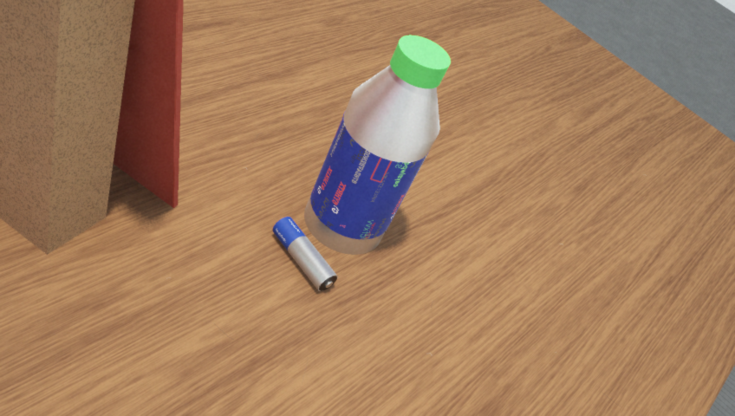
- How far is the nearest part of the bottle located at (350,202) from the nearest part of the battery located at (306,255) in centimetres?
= 1.2
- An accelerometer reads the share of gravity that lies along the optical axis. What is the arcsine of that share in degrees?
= 41
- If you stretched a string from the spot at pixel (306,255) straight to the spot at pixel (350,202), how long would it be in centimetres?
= 4.1
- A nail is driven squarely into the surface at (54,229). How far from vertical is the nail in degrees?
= 90
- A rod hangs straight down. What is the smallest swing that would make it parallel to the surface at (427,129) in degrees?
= 28
